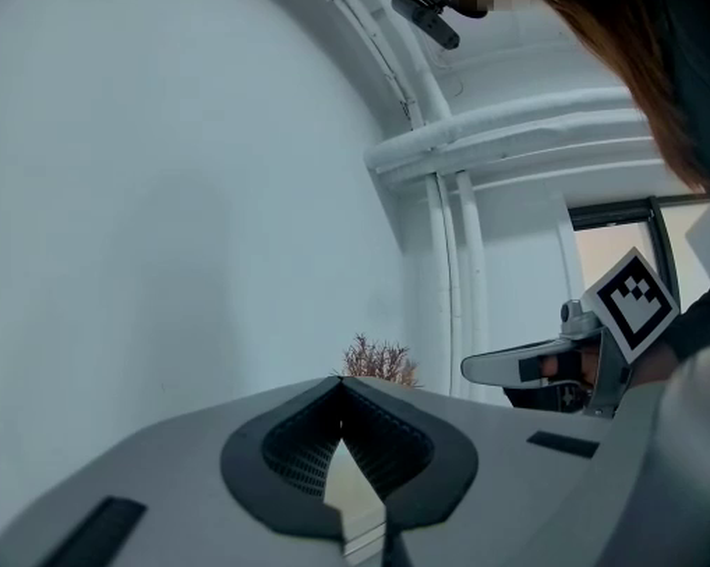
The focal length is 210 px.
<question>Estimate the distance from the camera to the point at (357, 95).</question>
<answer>roughly 117.9 centimetres</answer>
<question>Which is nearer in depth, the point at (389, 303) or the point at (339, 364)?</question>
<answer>the point at (339, 364)</answer>
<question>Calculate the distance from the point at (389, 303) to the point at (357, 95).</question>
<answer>roughly 144.5 centimetres</answer>
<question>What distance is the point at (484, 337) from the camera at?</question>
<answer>roughly 96.3 centimetres</answer>
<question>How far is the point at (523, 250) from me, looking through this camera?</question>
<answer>roughly 108.9 centimetres</answer>
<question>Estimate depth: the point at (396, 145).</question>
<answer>roughly 101.5 centimetres</answer>
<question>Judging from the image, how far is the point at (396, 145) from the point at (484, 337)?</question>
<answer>roughly 110.3 centimetres</answer>
